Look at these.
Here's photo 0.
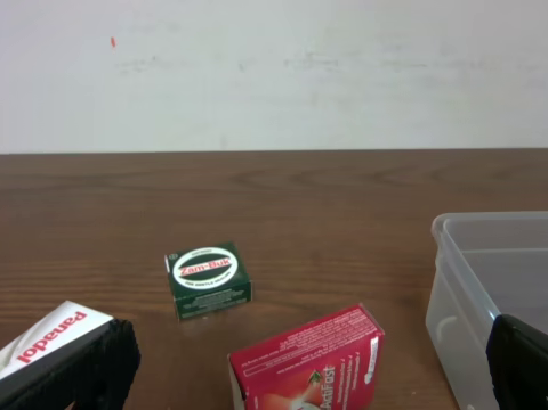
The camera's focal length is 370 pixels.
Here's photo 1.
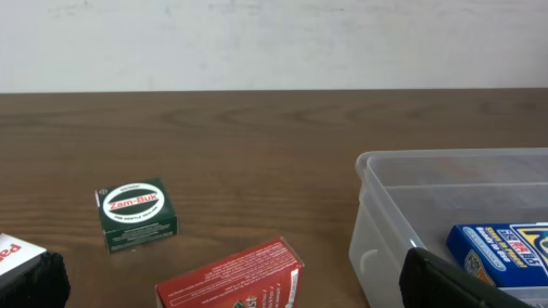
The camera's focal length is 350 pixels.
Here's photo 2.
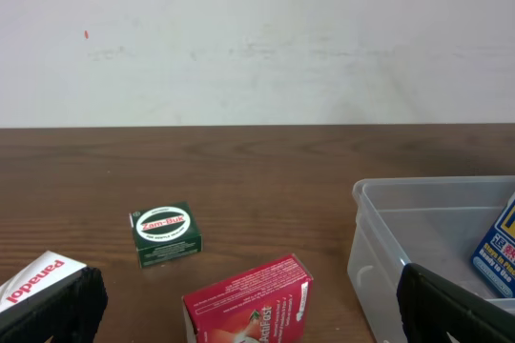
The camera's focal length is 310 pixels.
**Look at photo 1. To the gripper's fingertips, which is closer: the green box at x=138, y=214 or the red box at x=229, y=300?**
red box

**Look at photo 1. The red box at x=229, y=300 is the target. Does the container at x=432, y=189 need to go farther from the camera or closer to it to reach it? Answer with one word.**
closer

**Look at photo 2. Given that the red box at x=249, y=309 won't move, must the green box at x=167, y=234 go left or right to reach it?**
right

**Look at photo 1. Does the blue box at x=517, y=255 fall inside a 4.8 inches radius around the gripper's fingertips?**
No.

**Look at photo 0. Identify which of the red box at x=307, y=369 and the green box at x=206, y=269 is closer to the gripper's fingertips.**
red box

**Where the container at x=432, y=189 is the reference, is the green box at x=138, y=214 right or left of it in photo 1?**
left

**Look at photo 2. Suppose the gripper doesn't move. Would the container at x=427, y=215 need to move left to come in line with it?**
Yes.

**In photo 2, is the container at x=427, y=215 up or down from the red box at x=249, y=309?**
up

